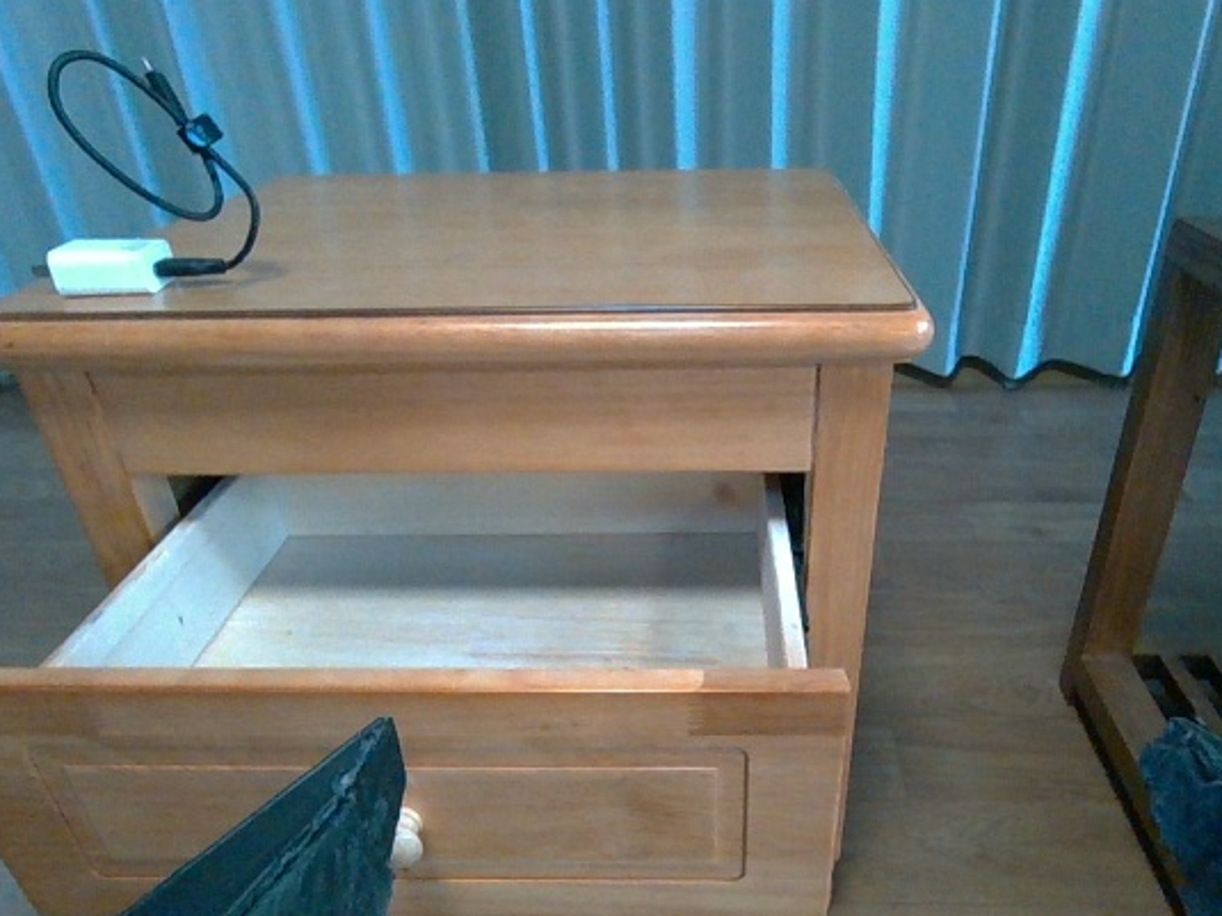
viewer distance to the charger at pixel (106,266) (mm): 459
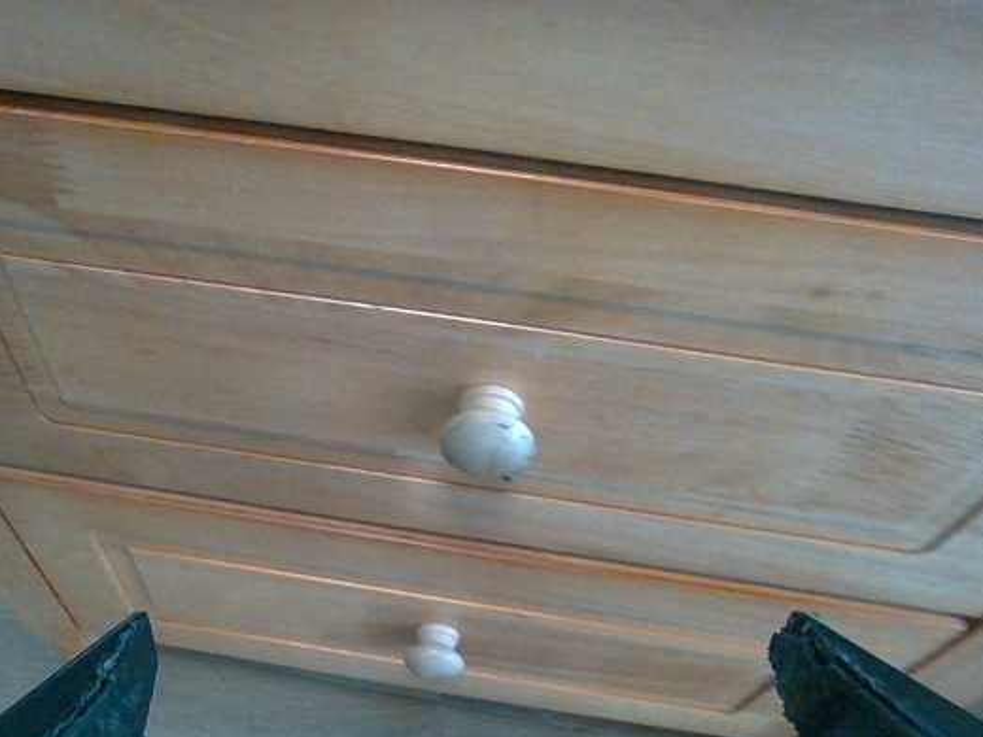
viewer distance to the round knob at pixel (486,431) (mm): 195
